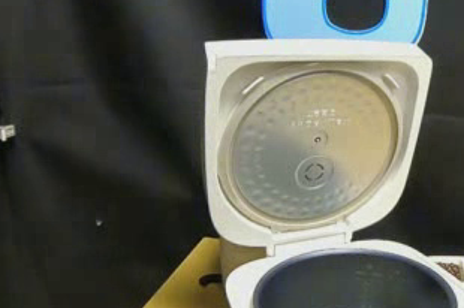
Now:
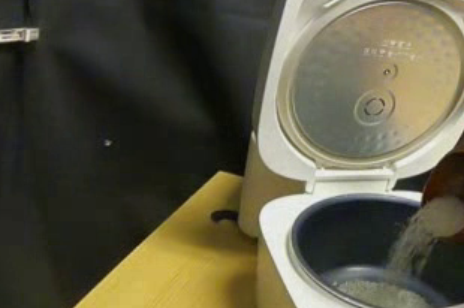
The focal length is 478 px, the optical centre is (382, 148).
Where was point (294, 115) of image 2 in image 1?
[239, 192]
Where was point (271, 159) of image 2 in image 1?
[228, 232]
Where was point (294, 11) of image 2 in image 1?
[215, 102]
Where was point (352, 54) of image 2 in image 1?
[280, 129]
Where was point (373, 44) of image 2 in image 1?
[298, 116]
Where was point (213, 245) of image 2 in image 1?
out of view
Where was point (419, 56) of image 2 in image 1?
[346, 119]
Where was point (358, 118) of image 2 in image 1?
[301, 184]
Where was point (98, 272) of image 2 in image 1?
out of view
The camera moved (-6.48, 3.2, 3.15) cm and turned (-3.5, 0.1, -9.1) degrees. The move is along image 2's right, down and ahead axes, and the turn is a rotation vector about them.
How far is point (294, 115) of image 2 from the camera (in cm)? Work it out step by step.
Match in image 1: (239, 192)
Lens distortion: too large to triangulate
Depth by eye ≈ 43.3 cm
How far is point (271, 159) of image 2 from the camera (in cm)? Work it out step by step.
Match in image 1: (228, 232)
Lens distortion: too large to triangulate
Depth by eye ≈ 44.4 cm
